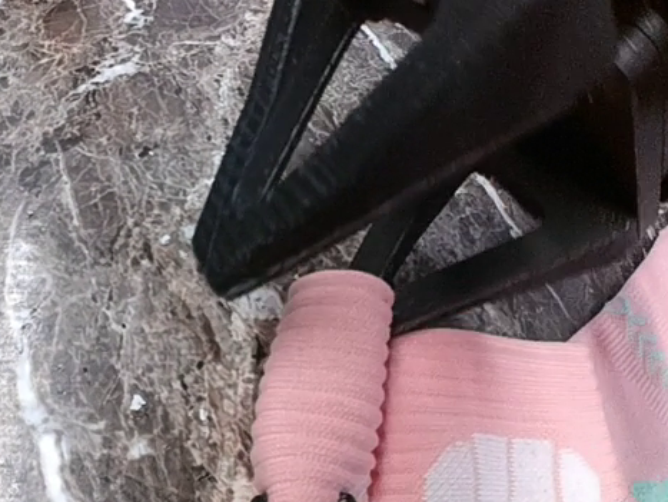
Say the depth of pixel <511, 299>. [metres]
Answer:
Approx. 0.160 m
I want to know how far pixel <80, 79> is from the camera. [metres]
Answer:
Approx. 0.158 m
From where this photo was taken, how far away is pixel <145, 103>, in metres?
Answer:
Approx. 0.159 m
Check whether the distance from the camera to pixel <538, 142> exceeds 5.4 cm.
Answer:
Yes
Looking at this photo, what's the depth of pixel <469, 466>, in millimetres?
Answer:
Approx. 108 mm
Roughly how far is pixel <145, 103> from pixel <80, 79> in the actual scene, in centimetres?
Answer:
Approx. 2.9 cm
